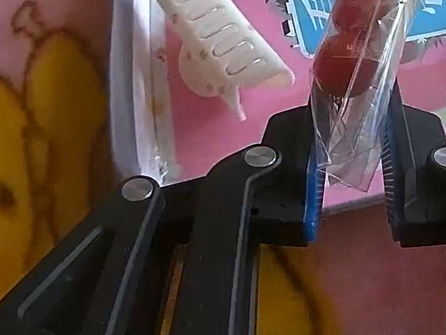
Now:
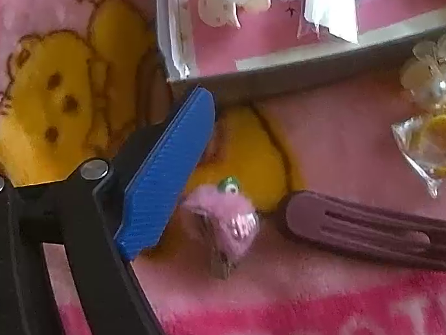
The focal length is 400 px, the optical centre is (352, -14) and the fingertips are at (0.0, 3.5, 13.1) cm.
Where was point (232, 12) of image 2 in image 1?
[226, 82]
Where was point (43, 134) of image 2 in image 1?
out of view
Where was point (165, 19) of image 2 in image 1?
[125, 79]
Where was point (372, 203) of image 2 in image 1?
out of view
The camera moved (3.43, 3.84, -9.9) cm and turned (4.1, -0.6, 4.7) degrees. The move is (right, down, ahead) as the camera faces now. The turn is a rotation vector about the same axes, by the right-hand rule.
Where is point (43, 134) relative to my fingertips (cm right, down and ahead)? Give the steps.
Match in image 1: out of view, so can't triangulate
Depth: about 18.2 cm
Right of the camera: about -19.3 cm
Down from the camera: about 9.3 cm
Offset = (right, down, depth) - fingertips = (-19.3, 9.3, 18.2) - (0.0, 3.5, 13.1) = (-19.3, 5.8, 5.1) cm
Between the fingers? no
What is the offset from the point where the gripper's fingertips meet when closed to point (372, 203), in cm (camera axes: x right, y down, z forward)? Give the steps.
Match in image 1: out of view, so can't triangulate
Depth: about 20.1 cm
Right of the camera: about 1.1 cm
Down from the camera: about 12.2 cm
Offset = (right, down, depth) - fingertips = (1.1, 12.2, 20.1) - (0.0, 3.5, 13.1) = (1.1, 8.7, 7.0) cm
Between the fingers? no
